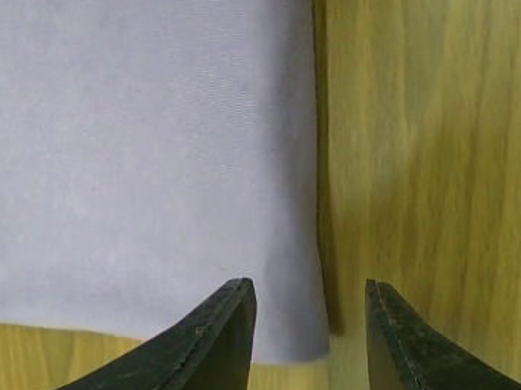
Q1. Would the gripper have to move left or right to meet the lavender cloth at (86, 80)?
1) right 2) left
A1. 2) left

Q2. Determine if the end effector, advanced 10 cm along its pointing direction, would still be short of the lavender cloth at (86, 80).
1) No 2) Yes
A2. 1) No

